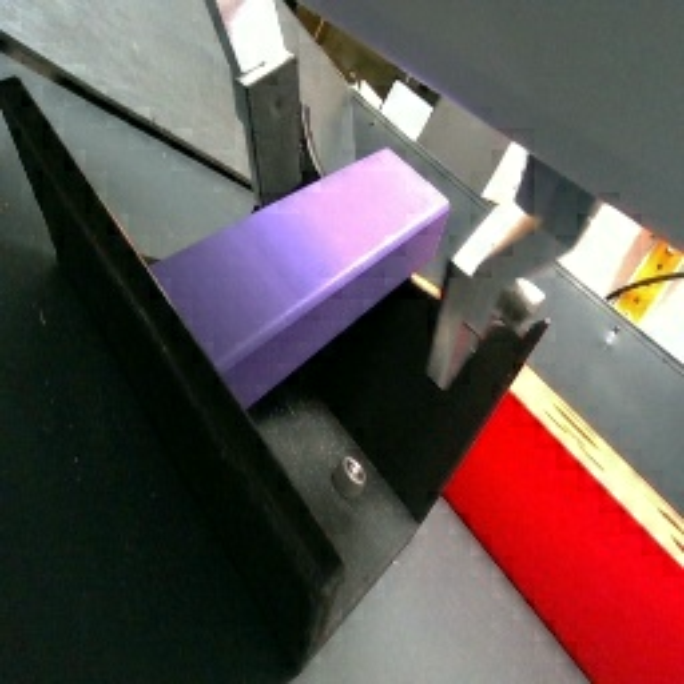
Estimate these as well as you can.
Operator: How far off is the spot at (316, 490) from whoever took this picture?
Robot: 12.4 cm
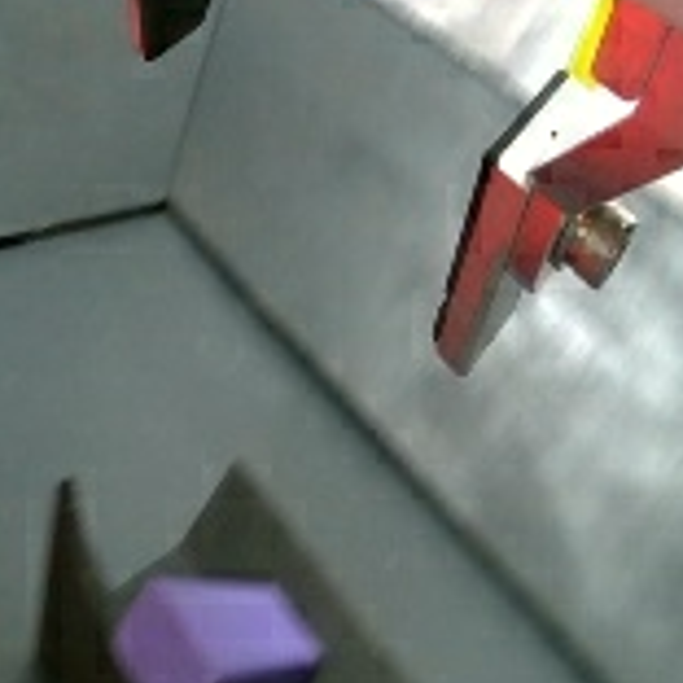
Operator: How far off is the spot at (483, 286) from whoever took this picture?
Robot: 16.4 cm
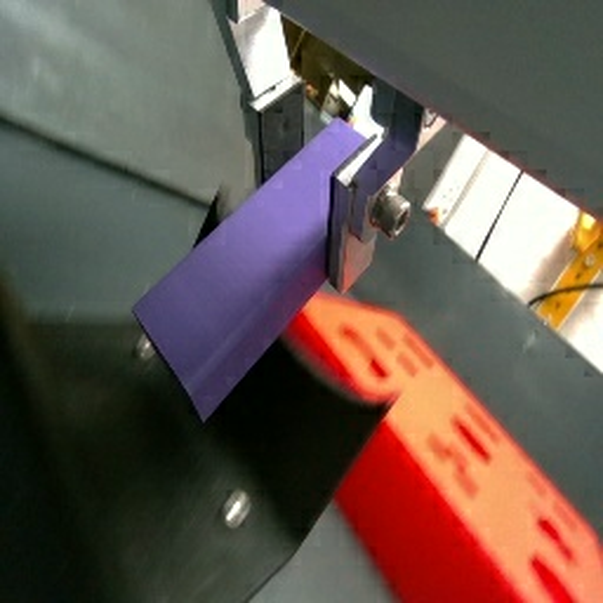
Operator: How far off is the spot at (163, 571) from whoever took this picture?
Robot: 12.1 cm
